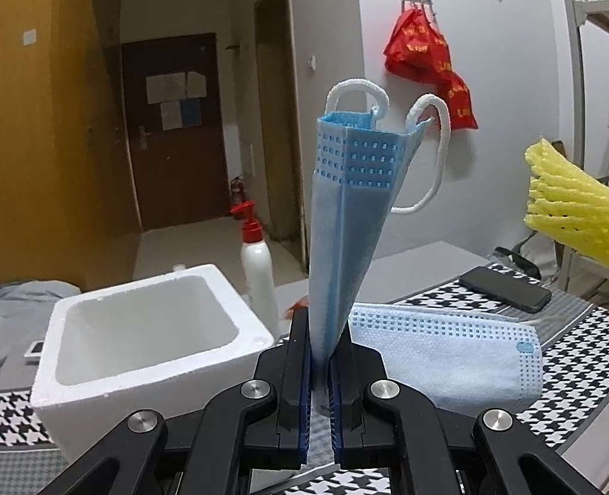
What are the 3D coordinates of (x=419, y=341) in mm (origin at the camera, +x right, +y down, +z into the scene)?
(42, 35, 126)

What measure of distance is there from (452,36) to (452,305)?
60.22 inches

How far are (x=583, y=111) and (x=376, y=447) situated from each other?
1579 millimetres

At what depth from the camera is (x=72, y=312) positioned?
0.985 ft

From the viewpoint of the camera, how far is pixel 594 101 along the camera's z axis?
1.656 meters

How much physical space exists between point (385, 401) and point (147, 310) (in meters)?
0.316

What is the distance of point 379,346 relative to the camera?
125mm

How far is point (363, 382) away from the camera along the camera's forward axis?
0.281ft

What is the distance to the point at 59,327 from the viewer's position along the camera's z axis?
0.263 m

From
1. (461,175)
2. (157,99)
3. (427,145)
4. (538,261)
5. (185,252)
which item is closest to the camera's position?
(427,145)

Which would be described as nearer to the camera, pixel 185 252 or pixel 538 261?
pixel 538 261

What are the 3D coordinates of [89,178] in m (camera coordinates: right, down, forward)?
(-1.146, -0.345, 1.673)

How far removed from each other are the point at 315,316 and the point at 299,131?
87.41 inches

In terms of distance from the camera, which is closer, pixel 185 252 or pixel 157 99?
pixel 185 252

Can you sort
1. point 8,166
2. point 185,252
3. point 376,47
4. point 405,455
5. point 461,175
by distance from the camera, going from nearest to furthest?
point 405,455
point 8,166
point 376,47
point 461,175
point 185,252

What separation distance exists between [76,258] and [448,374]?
1.522 meters

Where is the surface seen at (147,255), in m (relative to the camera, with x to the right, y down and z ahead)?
(-1.404, 0.084, 3.071)

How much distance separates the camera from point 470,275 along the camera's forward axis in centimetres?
60.9

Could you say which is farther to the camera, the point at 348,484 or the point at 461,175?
the point at 461,175

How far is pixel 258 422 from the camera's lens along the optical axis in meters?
0.077

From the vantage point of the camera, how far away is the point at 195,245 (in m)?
3.250

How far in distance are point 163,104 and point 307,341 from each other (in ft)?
12.923

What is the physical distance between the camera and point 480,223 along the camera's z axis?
187.4cm
